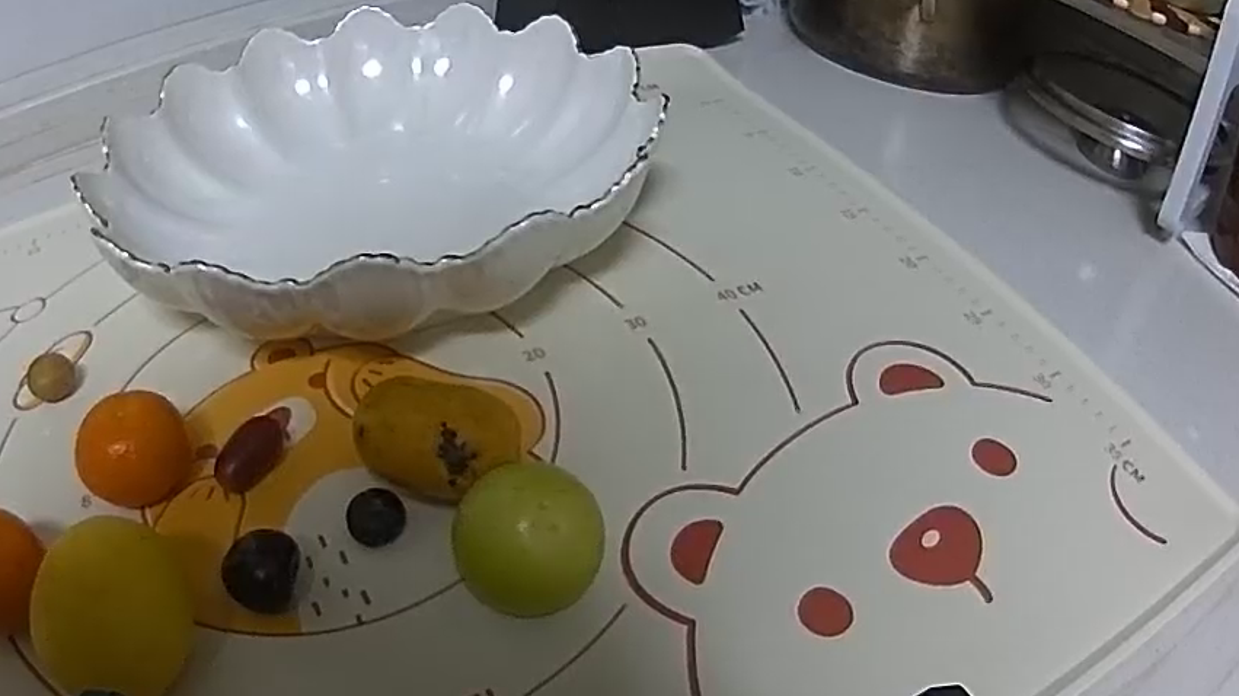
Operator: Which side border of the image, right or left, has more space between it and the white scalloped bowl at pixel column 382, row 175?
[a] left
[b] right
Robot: [b]
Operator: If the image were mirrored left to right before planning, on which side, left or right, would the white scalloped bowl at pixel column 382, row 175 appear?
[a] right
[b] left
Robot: [a]
